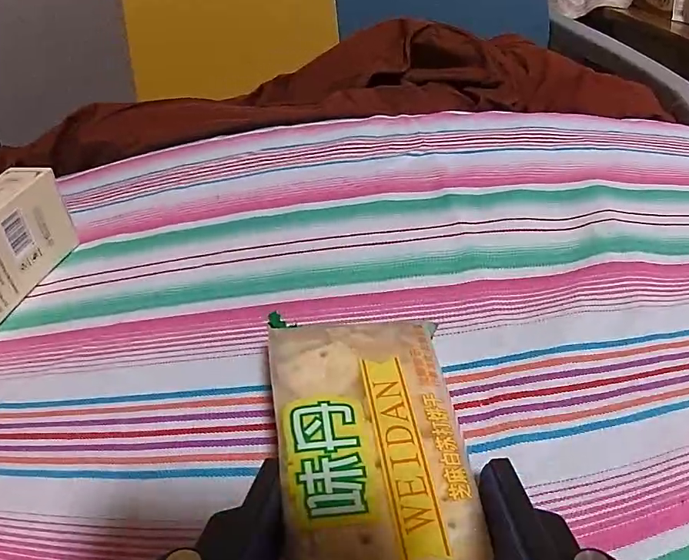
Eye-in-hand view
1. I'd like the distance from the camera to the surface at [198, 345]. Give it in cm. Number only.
16.9
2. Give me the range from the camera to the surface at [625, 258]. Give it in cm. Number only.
18.0
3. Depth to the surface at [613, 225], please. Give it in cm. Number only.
19.7
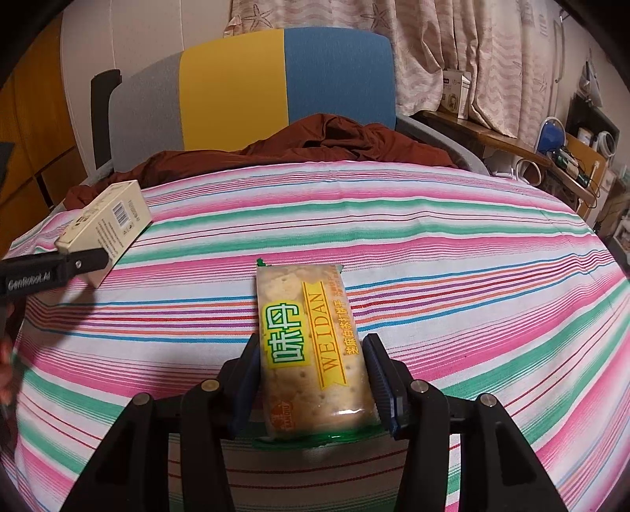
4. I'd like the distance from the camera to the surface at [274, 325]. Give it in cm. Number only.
11.1
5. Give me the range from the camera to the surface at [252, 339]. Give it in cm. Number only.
10.9
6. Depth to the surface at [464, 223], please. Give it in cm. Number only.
20.5
